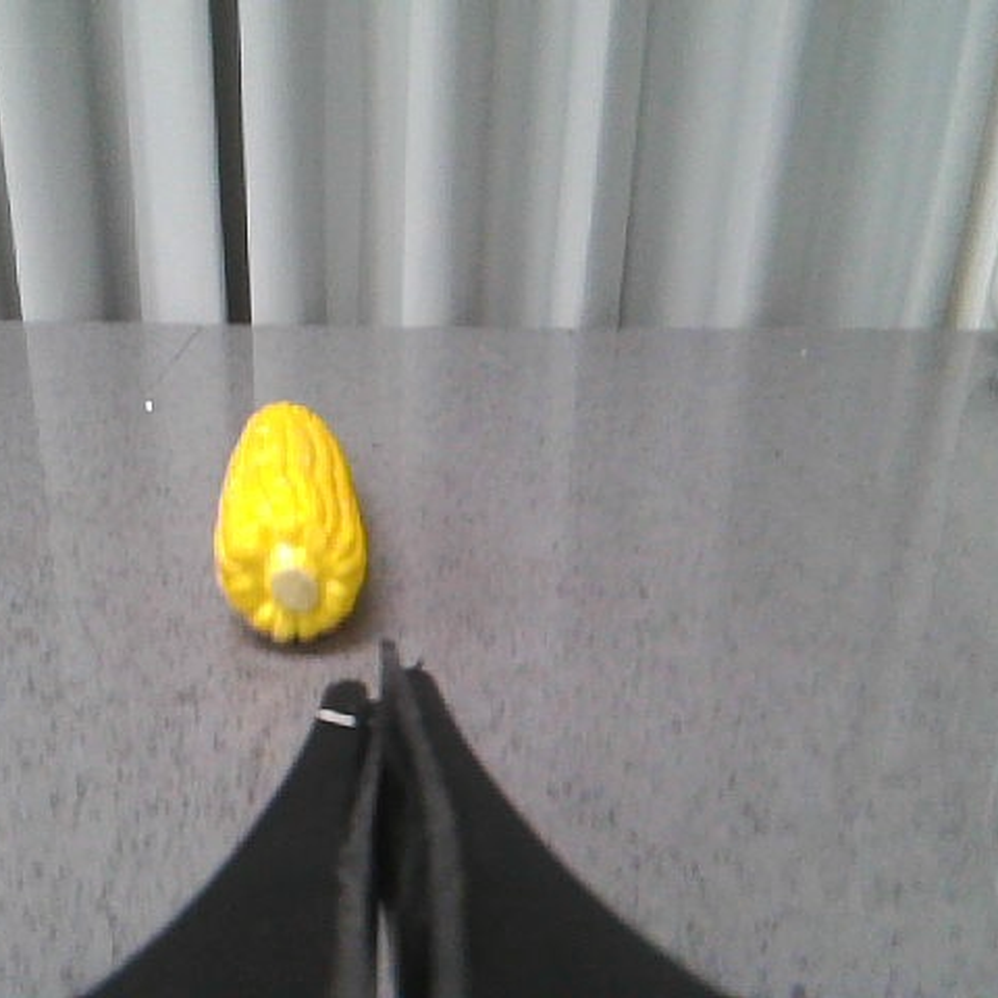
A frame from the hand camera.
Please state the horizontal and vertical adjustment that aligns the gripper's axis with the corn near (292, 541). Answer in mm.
28 millimetres left, 61 millimetres down
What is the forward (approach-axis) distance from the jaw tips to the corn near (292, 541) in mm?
194 millimetres
